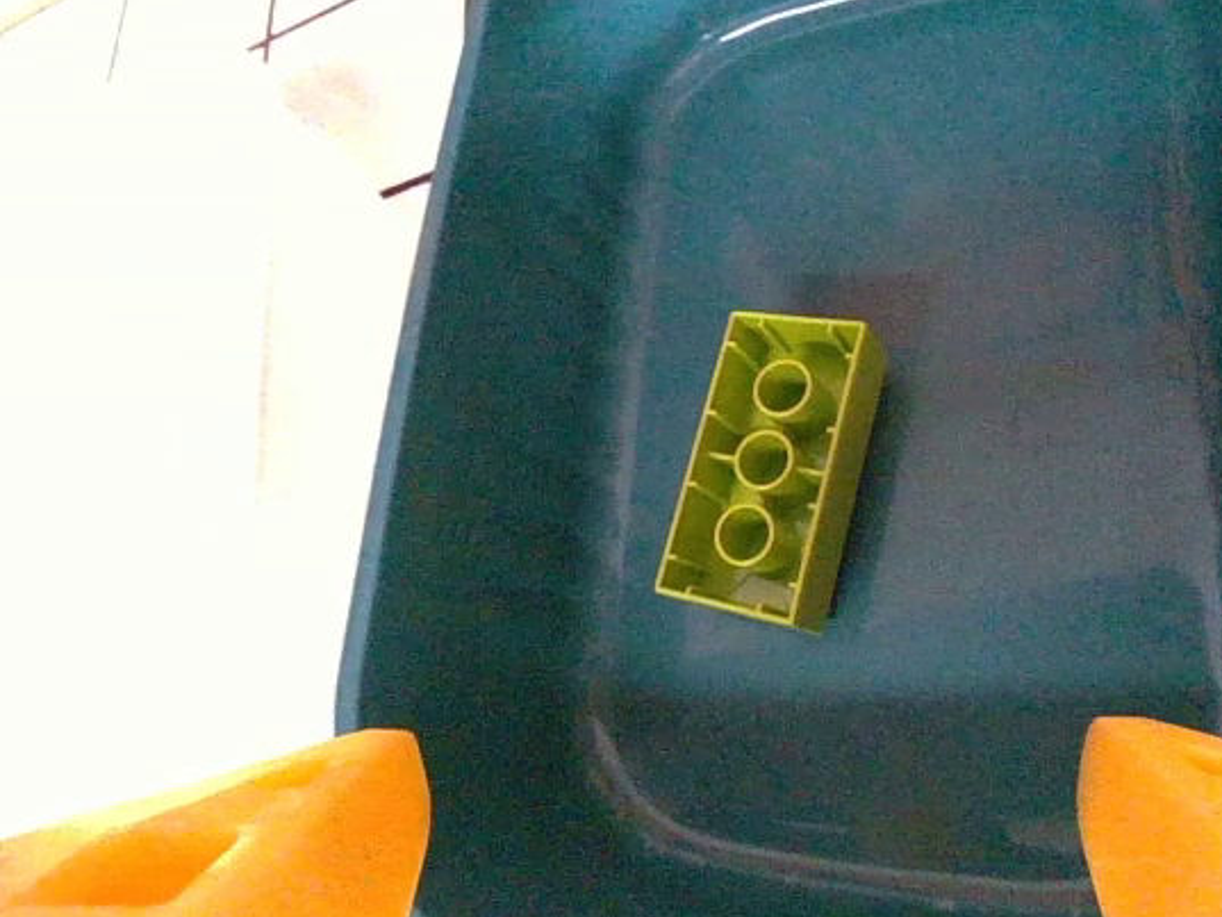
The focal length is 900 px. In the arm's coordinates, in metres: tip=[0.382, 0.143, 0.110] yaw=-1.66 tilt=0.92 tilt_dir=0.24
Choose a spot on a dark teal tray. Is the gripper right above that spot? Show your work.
Dark teal tray: pixel (526, 342)
Where the gripper would land: (936, 790)
Gap right in the image ≈ -0.077 m
Gap up in the image ≈ 0.097 m
Image right, in the arm's axes = (cos(yaw), sin(yaw)) = (cos(-1.66), sin(-1.66)) = (-0.089, -0.996)
Image up, in the arm's axes = (-sin(yaw), cos(yaw)) = (0.996, -0.089)
Move = gap right * image right + gap up * image up = -0.077 * (-0.089, -0.996) + 0.097 * (0.996, -0.089) = (0.103, 0.068) m
Goal = tip + move = (0.382, 0.143) + (0.103, 0.068) = (0.485, 0.211) m
Distance to move = sqrt(0.103^2 + 0.068^2) = 0.123 m
Lined up (within 0.02 m)? 0.123 >= 0.02, so no
